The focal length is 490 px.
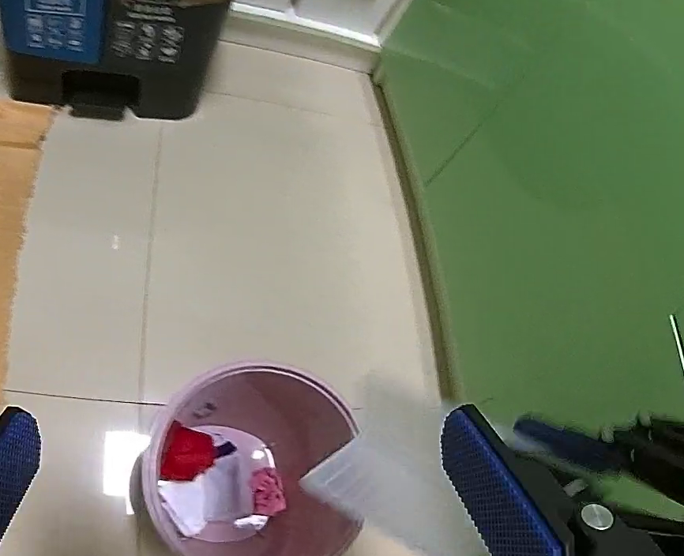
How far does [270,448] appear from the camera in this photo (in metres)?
0.56

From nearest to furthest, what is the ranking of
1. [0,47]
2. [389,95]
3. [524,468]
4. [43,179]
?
1. [524,468]
2. [43,179]
3. [0,47]
4. [389,95]

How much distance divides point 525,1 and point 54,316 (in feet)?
2.64

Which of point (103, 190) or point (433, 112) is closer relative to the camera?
point (103, 190)

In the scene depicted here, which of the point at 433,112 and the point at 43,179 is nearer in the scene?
the point at 43,179

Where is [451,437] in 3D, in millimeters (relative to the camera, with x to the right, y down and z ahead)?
(27, 38, 111)

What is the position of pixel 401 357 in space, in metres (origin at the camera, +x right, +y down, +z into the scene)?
(0.097, 0.125, 0.766)

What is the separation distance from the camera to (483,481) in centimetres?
9.3

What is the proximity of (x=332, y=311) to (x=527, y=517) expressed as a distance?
67.4cm

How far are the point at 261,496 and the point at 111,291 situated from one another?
1.110 ft

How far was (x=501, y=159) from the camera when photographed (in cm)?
67.4

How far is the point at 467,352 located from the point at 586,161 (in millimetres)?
330

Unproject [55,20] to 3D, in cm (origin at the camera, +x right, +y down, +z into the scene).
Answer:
(-39.3, -38.1, 53.8)

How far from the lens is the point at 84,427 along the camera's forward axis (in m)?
0.51

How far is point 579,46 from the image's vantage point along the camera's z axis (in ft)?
1.72

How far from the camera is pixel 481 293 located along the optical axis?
0.70 meters

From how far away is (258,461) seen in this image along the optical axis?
0.55 metres

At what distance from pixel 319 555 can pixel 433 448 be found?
226 mm

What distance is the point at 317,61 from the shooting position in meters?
1.03

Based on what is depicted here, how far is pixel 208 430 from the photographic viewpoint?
542mm

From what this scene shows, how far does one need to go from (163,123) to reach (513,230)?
1.953 ft

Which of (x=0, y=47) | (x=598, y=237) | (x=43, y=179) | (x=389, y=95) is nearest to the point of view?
(x=598, y=237)

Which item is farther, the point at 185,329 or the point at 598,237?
the point at 185,329
